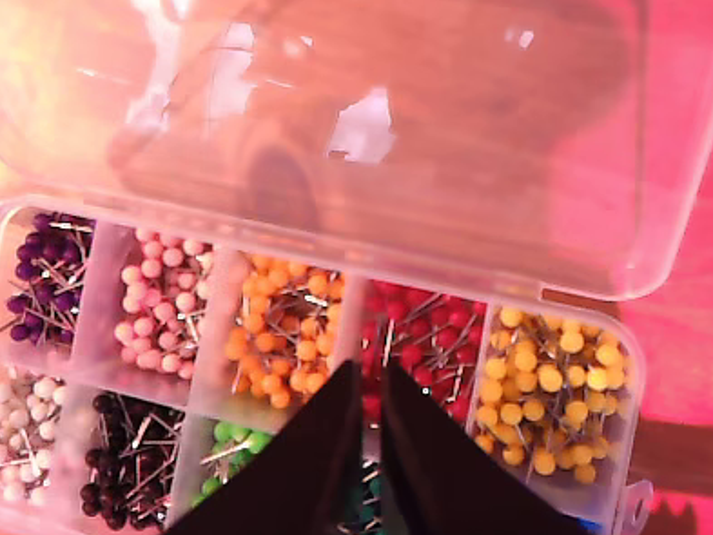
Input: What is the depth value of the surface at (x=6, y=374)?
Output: 0.175 m
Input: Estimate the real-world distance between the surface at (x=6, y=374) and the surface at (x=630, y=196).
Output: 0.131 m
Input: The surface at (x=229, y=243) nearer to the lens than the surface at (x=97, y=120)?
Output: yep
